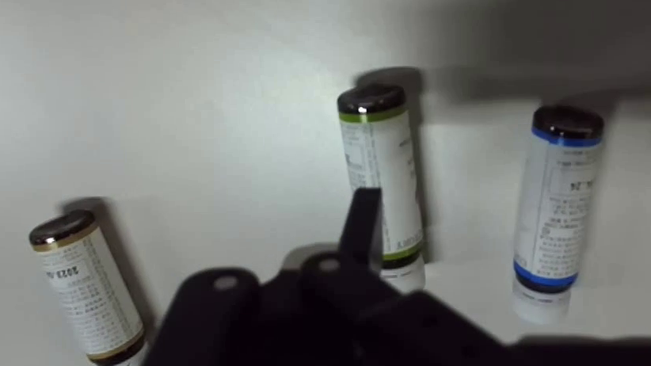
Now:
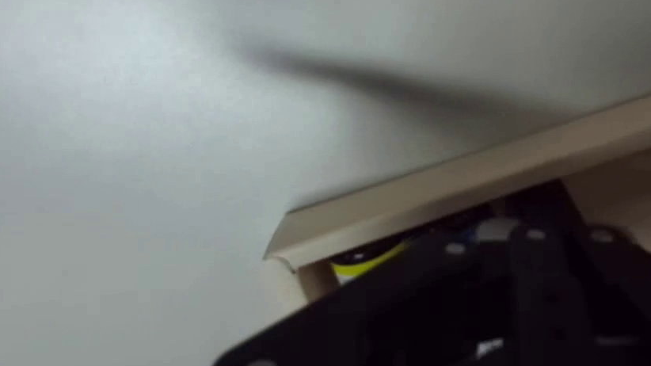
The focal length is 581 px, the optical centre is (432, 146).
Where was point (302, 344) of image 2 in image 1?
on the gripper
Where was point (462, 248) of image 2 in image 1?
on the gripper
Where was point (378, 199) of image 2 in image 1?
out of view
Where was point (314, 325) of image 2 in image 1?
on the gripper
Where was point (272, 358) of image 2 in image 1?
on the gripper
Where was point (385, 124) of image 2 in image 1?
out of view
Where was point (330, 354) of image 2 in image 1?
on the gripper
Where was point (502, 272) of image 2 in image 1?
on the gripper
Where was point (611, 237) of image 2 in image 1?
on the gripper
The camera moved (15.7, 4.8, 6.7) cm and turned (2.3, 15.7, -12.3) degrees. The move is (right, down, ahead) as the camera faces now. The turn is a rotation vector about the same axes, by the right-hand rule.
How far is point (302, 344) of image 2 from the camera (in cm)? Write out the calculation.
Same point in image 1: it moves with the camera, so can't triangulate
Depth ≈ 9.2 cm
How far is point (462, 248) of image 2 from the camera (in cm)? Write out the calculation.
Same point in image 1: it moves with the camera, so can't triangulate
Depth ≈ 12.0 cm
